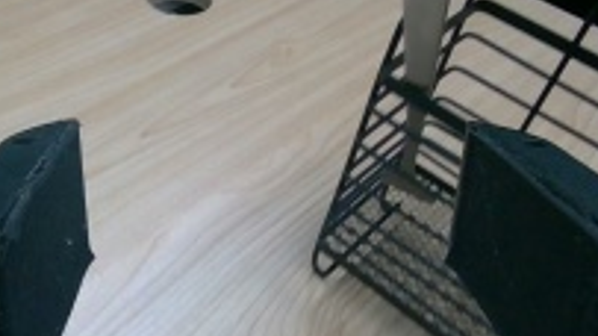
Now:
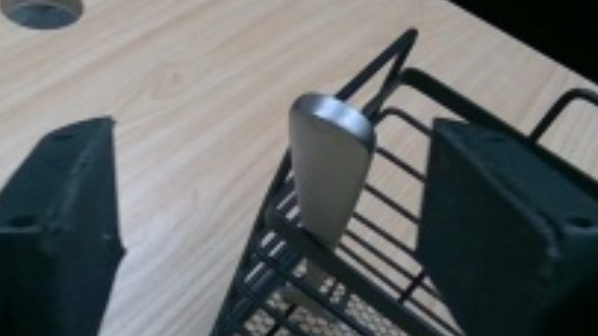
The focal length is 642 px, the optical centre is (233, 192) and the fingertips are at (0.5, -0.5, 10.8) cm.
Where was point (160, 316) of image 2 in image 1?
[285, 217]
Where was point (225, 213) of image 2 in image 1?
[333, 150]
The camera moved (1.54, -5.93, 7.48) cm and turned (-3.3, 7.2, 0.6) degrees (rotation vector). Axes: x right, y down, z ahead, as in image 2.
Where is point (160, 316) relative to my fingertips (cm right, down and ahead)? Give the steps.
In image 1: (285, 217)
Lens distortion: small
Without the rotation = (285, 217) rotated by (3.3, -7.2, -0.6) degrees = (204, 180)
Disparity in y = 180 - 316 = -136 px
Pixels from centre = 180 - 192 = -12 px
Depth = (focal length · move down - pixels from centre · move ahead) / disparity = (642 · (-5.93) - (-12) · 7.48) / (-136) = (-3807.06 - (-89.76)) / (-136) = -3717.3 / (-136) = 27.3 cm
Right of the camera = (x - centre x) · depth / focal length = (160 - 233) · 27.3 / 642 = -3.1 cm
Down from the camera = (y - centre y) · depth / focal length = (316 - 192) · 27.3 / 642 = 5.3 cm
Offset = (right, down, depth) - fingertips = (-3.1, 5.3, 27.3) - (0.5, -0.5, 10.8) = (-3.6, 5.8, 16.5) cm
Between the fingers? no
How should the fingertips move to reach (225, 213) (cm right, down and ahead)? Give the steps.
In image 1: (333, 150)
Lens distortion: small
Without the rotation = (333, 150) rotated by (3.3, -7.2, -0.6) degrees = (251, 113)
Disparity in y = 113 - 213 = -100 px
Pixels from centre = 113 - 192 = -79 px
Depth = (focal length · move down - pixels from centre · move ahead) / disparity = (642 · (-5.93) - (-79) · 7.48) / (-100) = (-3807.06 - (-590.92)) / (-100) = -3216.14 / (-100) = 32.2 cm
Right of the camera = (x - centre x) · depth / focal length = (225 - 233) · 32.2 / 642 = -0.4 cm
Down from the camera = (y - centre y) · depth / focal length = (213 - 192) · 32.2 / 642 = 1.1 cm
Offset = (right, down, depth) - fingertips = (-0.4, 1.1, 32.2) - (0.5, -0.5, 10.8) = (-0.9, 1.6, 21.4) cm
Between the fingers? no
